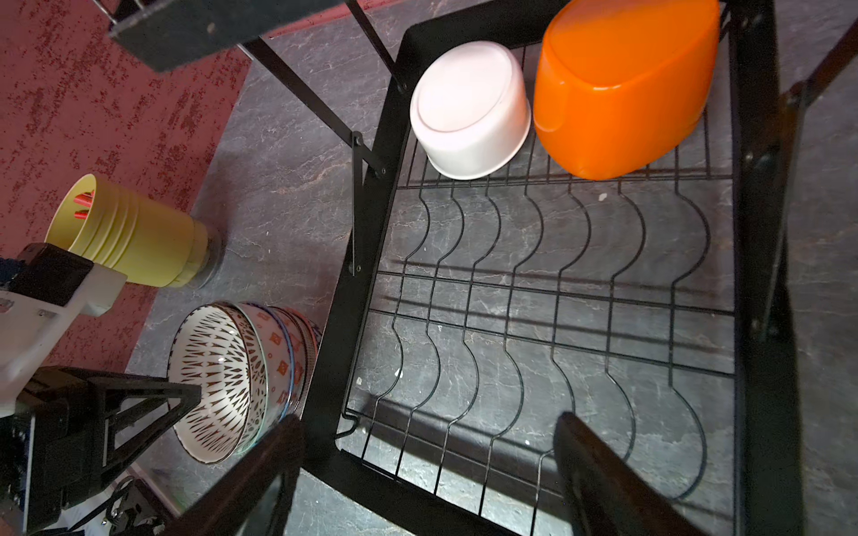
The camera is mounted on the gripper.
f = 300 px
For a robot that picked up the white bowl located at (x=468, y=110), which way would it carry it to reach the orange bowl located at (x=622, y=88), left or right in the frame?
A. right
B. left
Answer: A.
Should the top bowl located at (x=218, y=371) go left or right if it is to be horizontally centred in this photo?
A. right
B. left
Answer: A.
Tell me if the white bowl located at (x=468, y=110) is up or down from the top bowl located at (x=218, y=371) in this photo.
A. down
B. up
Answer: B.
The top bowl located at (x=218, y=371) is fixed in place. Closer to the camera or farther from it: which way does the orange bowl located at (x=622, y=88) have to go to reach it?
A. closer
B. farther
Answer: B.
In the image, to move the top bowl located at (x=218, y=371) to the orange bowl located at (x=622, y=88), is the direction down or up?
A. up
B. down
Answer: A.
